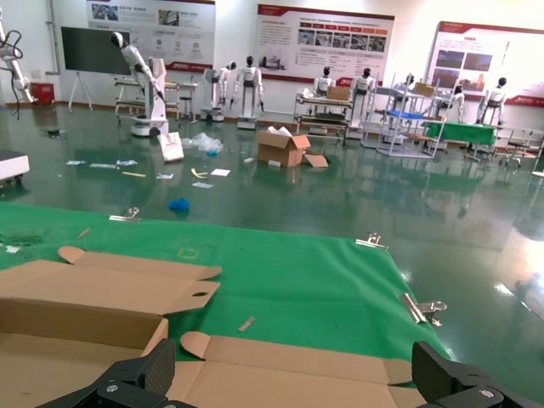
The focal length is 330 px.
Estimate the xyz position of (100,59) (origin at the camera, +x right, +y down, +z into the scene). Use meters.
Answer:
(-3.579, -3.045, 6.818)

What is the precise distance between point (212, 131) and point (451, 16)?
4.947 meters

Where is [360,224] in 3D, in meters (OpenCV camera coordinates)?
(0.779, 0.166, 2.986)

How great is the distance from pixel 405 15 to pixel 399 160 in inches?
112.54

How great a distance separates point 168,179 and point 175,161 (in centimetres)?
78.7

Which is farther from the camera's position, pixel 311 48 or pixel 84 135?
pixel 311 48

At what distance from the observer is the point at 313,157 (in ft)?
15.346

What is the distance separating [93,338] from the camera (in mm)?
434

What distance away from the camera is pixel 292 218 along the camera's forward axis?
2929mm

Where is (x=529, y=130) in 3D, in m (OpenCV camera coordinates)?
(4.989, -1.482, 6.432)

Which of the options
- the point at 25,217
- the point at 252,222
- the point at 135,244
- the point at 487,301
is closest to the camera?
the point at 135,244

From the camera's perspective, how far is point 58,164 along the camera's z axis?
353.8cm

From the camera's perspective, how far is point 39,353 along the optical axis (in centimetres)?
41.2

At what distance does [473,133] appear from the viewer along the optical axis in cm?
584.4

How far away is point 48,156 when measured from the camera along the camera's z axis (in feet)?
12.362

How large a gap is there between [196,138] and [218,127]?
75.88 inches

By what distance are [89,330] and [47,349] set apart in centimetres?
5.2

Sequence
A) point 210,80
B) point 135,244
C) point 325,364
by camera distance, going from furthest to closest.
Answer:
1. point 210,80
2. point 135,244
3. point 325,364

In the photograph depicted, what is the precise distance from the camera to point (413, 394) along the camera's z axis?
0.386 metres

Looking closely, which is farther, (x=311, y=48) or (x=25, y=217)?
(x=311, y=48)

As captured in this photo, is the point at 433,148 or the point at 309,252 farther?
the point at 433,148

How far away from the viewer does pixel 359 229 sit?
9.460ft

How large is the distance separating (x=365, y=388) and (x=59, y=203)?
286.6 centimetres
